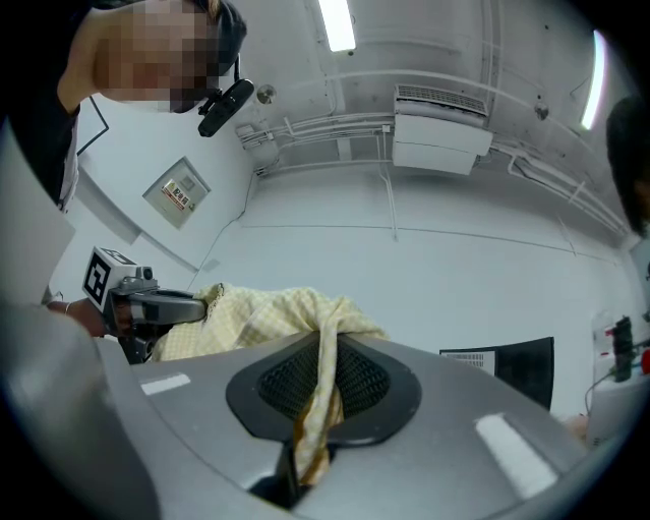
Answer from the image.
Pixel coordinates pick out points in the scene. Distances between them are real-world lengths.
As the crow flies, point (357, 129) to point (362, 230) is 1.1 meters.
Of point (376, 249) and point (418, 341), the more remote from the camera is point (376, 249).
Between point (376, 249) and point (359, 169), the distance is 1.1 meters.
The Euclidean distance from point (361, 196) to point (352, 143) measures 0.8 meters.
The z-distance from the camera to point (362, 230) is 1.2 meters.
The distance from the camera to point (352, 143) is 1.6 meters.
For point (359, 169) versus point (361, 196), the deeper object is point (359, 169).
